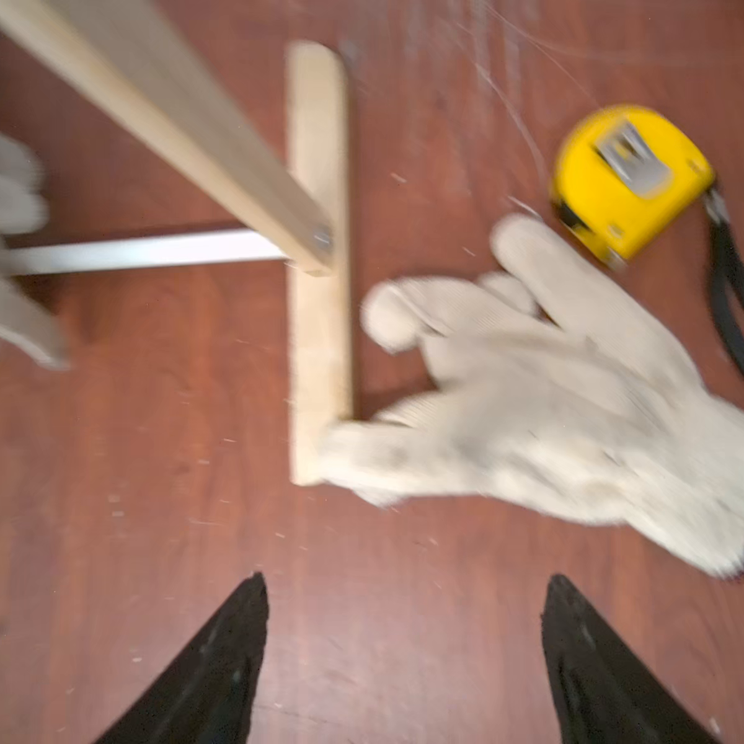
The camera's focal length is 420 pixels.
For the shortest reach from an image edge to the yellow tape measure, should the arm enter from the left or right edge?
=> Right
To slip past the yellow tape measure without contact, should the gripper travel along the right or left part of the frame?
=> Left
